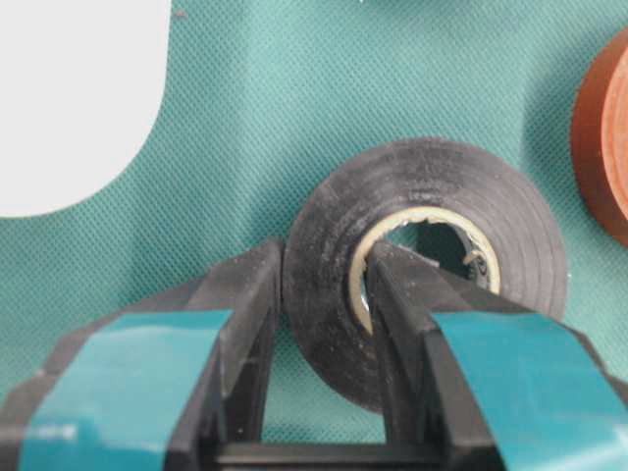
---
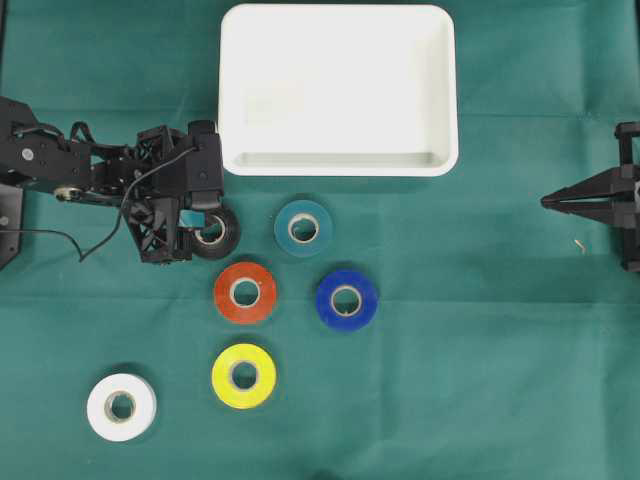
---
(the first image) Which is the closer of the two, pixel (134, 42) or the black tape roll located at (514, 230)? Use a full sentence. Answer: Between pixel (134, 42) and the black tape roll located at (514, 230), the lens is nearest to pixel (134, 42).
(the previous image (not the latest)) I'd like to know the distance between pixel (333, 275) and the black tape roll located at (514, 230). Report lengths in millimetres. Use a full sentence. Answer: distance from pixel (333, 275) to the black tape roll located at (514, 230) is roughly 49 mm
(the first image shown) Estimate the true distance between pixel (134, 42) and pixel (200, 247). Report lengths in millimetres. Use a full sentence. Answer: The distance from pixel (134, 42) to pixel (200, 247) is 60 mm.
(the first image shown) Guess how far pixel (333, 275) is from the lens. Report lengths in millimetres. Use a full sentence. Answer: Along the camera's viewing axis, pixel (333, 275) is 161 mm out.
